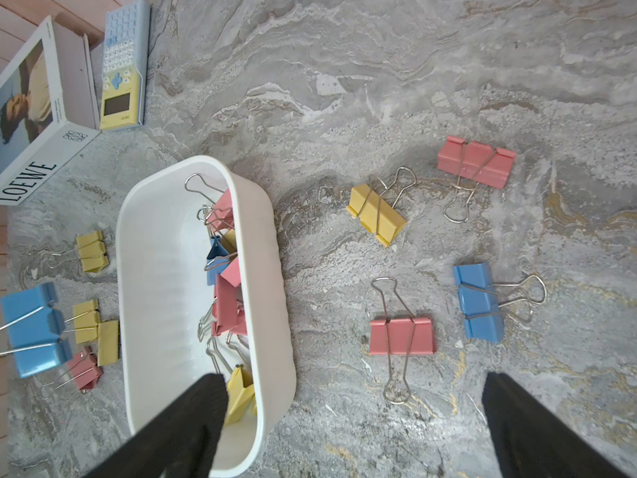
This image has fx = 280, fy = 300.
How far the fingers are from the box seen at x=161, y=283? Tell me briefly. approx 0.305m
